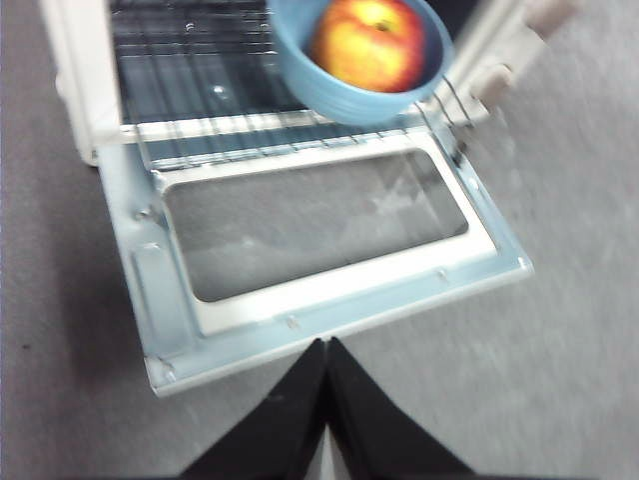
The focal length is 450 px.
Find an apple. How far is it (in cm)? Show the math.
Position in the image: (366, 42)
Opposite edges: (311, 46), (422, 46)
Size in the image = 422 − 311 = 111 px
True size ≈ 7.1 cm
Distance = focal length × true size ÷ size in the image = 450 × 7.1 ÷ 111 = 28.8 cm
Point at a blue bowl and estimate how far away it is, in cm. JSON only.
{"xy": [346, 104], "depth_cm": 27.8}
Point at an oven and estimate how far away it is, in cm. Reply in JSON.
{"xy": [276, 227], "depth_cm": 36.4}
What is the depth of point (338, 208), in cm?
39.2
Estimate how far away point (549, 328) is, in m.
0.397
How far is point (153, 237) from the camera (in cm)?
28.5
